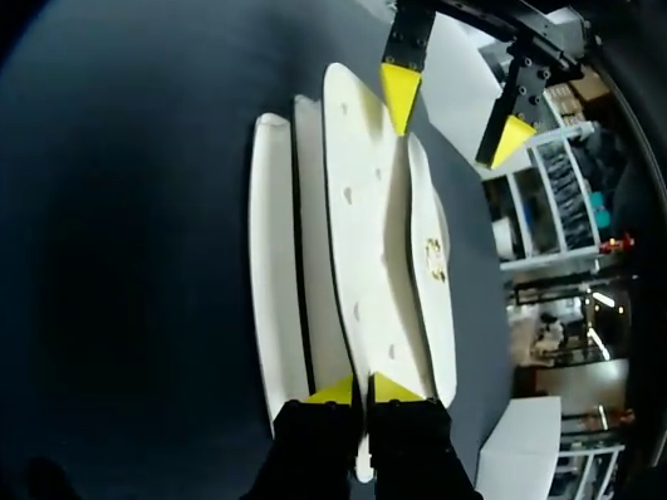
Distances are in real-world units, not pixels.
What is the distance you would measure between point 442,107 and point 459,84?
5.5 centimetres

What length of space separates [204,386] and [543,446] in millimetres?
504

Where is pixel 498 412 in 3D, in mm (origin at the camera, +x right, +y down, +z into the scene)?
(338, 337, 399)

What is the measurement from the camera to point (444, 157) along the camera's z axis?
15.80 inches

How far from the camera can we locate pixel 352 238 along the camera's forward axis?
0.108 metres

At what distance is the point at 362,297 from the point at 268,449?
9.8 centimetres

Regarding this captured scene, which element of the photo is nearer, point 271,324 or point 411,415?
point 411,415

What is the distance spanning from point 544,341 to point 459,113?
3.870 m

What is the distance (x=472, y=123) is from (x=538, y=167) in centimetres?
240.0

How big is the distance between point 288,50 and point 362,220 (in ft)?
0.638

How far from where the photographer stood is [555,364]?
2.412 m

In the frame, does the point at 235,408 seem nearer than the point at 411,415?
No

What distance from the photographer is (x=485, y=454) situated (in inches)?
11.67

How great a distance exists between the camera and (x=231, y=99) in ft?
0.473

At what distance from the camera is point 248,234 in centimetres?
13.7

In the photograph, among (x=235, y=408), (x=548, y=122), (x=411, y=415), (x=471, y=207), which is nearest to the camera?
(x=411, y=415)

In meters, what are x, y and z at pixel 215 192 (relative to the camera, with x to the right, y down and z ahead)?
(-0.062, -0.031, 0.128)

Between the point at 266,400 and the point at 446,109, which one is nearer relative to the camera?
the point at 266,400

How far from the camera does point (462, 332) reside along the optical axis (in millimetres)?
308

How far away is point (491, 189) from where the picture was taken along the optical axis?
2524 mm

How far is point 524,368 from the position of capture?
2837mm

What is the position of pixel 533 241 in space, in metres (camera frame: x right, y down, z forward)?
(1.837, -0.120, 1.966)

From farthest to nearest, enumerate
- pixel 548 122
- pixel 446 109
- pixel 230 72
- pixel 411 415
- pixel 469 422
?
pixel 548 122 → pixel 446 109 → pixel 469 422 → pixel 230 72 → pixel 411 415
